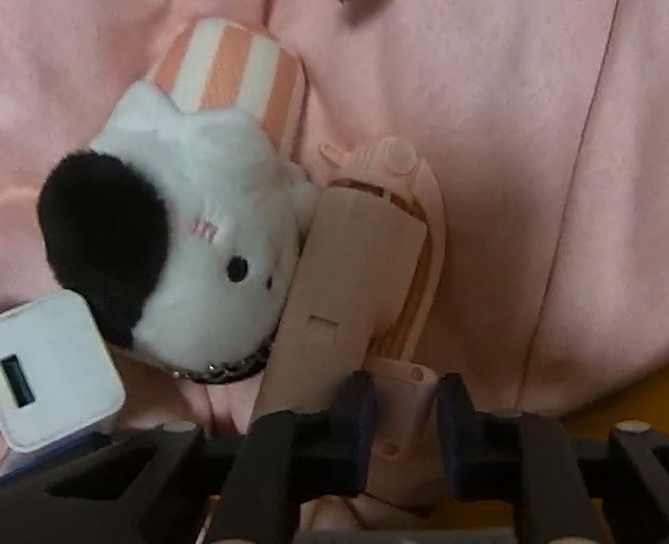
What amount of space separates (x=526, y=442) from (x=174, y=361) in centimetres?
9.0

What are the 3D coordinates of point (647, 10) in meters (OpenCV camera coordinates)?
(0.088, -0.075, 0.137)

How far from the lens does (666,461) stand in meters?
0.073

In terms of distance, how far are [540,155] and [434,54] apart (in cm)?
4.3

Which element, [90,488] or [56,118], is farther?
[56,118]

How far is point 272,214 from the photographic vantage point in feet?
0.475

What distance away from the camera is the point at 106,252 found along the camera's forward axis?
12.8 cm

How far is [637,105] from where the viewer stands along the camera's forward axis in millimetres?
145

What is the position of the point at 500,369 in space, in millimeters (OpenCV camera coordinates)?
(54, 32, 183)

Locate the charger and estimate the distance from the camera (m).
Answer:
(43,372), 0.117 m

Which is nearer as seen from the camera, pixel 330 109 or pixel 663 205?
pixel 663 205

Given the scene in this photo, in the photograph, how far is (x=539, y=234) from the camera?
0.167 metres

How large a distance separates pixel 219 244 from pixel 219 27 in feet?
0.255

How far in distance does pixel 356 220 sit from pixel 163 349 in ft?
0.186

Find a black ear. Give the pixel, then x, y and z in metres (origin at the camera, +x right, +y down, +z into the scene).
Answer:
(105,235), at (-0.053, -0.008, 0.127)

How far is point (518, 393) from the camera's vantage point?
184 millimetres

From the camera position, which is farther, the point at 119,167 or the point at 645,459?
the point at 119,167

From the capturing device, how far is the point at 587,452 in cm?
8.3

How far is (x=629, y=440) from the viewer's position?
7.8 cm
